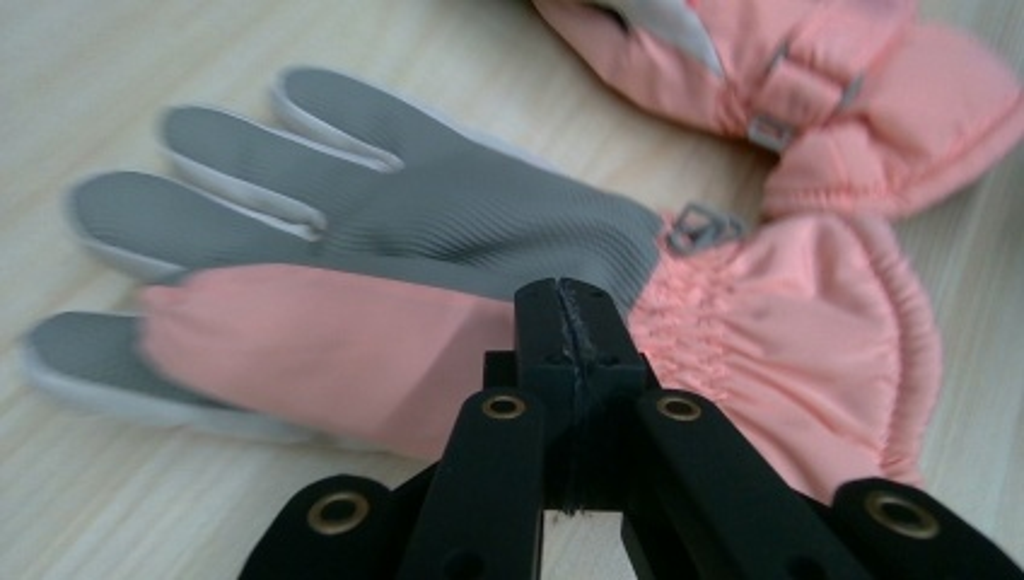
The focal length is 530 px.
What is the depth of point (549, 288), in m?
0.114
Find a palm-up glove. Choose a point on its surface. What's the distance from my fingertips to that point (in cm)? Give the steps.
Where the fingertips would meet: pixel (556, 325), depth ≈ 11.4 cm
Palm-up glove: pixel (303, 238), depth ≈ 16.1 cm
Forward = object depth - fingertip depth = 16.1 - 11.4 = 4.7 cm
Right of the fingertips ≈ -7.4 cm
Down from the fingertips ≈ -2.4 cm
Total distance = √(forward² + right² + down²) = √(4.7² + (-7.4)² + (-2.4)²) = 9.1 cm
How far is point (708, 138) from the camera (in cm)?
19.5
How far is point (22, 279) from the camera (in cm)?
15.7
